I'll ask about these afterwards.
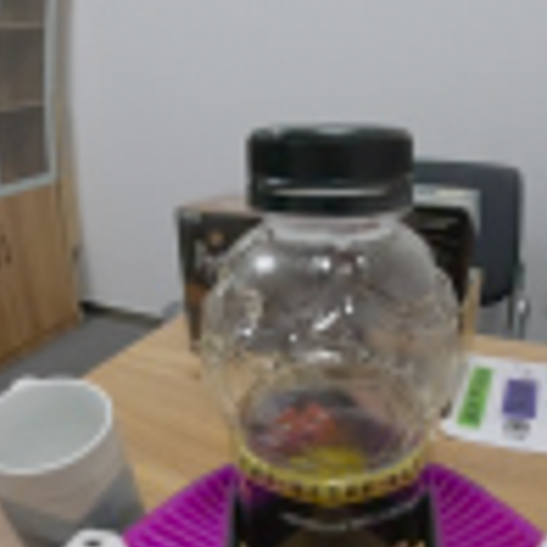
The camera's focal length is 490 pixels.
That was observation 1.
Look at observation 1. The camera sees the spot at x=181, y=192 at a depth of 2.00 m.
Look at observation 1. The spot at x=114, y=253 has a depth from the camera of 2.30 m.
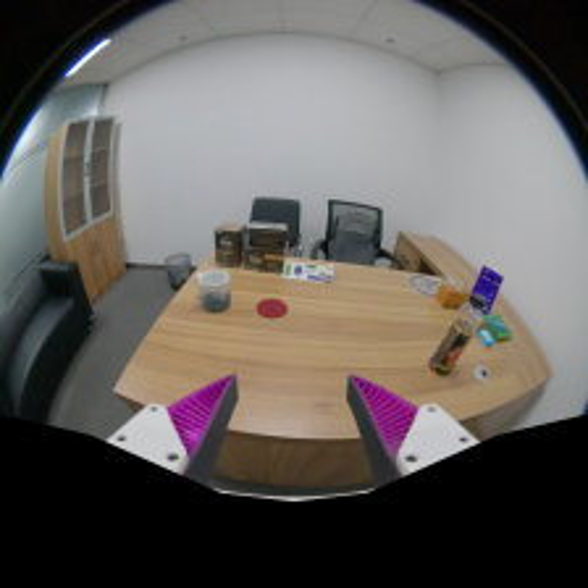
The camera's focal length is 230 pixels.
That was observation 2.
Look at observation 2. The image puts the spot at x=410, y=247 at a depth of 1.46 m.
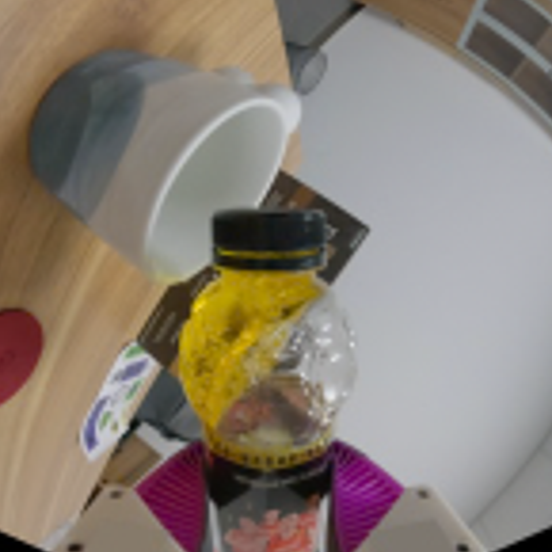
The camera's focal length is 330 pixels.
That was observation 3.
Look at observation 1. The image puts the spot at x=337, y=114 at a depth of 1.60 m.
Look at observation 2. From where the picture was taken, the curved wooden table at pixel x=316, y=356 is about 0.53 m away.
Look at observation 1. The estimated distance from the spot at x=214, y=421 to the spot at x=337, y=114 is 1.41 m.
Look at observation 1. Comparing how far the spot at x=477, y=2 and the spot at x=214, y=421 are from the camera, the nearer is the spot at x=214, y=421.
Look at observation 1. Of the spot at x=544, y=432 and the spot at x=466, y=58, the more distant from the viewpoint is the spot at x=466, y=58.
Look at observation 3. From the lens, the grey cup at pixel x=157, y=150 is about 0.09 m away.
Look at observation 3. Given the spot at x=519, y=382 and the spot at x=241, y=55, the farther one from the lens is the spot at x=519, y=382.
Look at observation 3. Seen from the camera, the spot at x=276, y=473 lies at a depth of 0.10 m.
